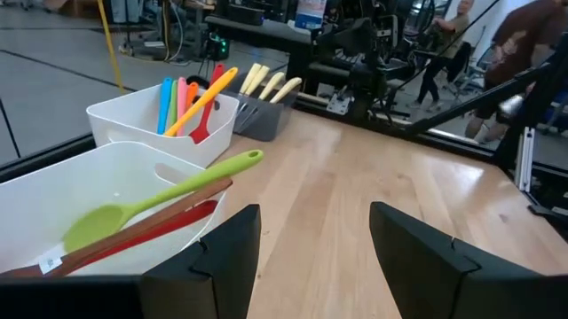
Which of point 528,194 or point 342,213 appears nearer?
point 342,213

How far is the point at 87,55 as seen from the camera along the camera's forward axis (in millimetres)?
3802

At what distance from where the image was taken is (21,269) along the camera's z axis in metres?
0.22

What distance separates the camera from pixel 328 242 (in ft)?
1.14

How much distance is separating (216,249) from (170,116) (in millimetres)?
416

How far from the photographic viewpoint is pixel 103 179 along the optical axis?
0.30 meters

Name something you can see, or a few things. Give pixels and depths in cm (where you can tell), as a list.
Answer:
- dark tray (265, 124): 54.9 cm
- brown wooden spoon (177, 203)

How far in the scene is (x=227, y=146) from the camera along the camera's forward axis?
0.50 metres

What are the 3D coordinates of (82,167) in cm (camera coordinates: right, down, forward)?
(-19.9, 0.5, 27.8)

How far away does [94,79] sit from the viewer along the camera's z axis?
10.163 ft

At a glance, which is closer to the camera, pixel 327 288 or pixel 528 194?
pixel 327 288

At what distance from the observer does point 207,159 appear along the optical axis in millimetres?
430

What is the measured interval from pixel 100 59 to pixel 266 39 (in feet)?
12.00

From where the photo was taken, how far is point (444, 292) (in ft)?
0.21

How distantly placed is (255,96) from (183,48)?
14.646 ft

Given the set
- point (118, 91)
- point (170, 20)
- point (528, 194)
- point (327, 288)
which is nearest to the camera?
point (327, 288)

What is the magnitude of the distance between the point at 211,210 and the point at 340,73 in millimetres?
872

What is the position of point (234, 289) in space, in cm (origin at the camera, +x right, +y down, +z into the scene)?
(-1.3, 3.3, 7.3)
